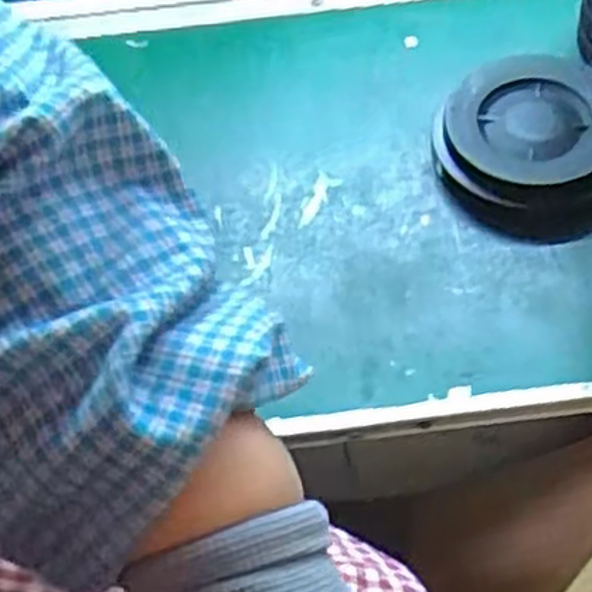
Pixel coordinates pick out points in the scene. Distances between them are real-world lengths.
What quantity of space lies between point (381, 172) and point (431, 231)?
61mm

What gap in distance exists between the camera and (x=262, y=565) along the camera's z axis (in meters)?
0.238

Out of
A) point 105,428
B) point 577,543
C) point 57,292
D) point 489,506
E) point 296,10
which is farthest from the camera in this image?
point 296,10

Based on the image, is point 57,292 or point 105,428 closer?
point 105,428

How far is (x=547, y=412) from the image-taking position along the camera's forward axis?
481 millimetres

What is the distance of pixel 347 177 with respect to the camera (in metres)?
0.595

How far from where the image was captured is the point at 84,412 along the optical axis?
0.230 m

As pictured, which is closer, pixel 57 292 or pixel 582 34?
pixel 57 292

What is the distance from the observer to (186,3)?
0.697 metres

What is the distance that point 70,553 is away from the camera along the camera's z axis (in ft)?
0.794

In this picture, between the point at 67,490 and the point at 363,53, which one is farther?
the point at 363,53

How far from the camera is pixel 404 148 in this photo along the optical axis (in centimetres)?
61.0

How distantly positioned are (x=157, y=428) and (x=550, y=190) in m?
0.375

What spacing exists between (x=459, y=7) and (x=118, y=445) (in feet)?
1.712

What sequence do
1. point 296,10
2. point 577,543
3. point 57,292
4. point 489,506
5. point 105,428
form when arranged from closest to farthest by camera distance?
1. point 105,428
2. point 57,292
3. point 577,543
4. point 489,506
5. point 296,10

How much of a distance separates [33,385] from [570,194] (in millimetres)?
383

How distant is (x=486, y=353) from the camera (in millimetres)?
492

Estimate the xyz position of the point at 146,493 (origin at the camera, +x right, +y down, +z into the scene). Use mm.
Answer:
(-36, 48, 227)

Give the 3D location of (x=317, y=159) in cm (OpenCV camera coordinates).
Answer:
(1.5, -8.9, 61.0)

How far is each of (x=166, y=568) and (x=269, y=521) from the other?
0.095 ft

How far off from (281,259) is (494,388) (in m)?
0.151

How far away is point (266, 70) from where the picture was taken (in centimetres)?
64.5

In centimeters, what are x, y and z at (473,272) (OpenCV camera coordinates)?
(10.4, -1.4, 53.2)
